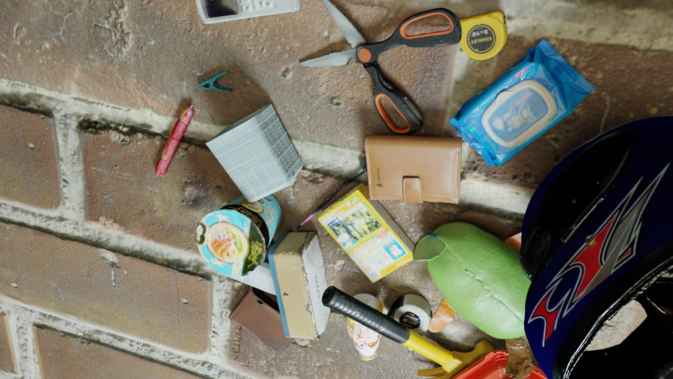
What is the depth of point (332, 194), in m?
0.743
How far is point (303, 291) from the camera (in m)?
0.755
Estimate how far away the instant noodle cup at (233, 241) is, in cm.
75.1
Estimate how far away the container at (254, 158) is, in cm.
71.6
